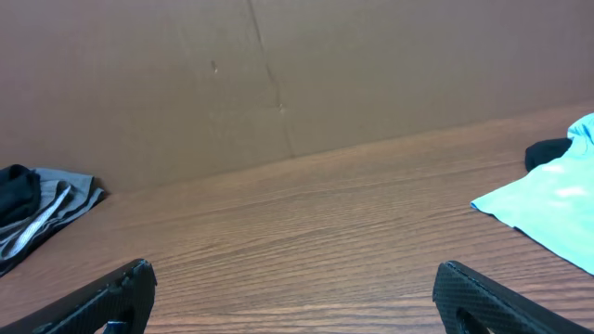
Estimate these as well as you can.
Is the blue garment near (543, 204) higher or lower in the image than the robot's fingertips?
higher
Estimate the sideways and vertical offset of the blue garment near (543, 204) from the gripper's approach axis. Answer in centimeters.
right 27.9 cm, down 10.8 cm
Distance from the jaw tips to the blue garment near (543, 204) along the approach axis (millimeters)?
217 mm
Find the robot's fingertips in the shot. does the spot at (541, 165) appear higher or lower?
higher
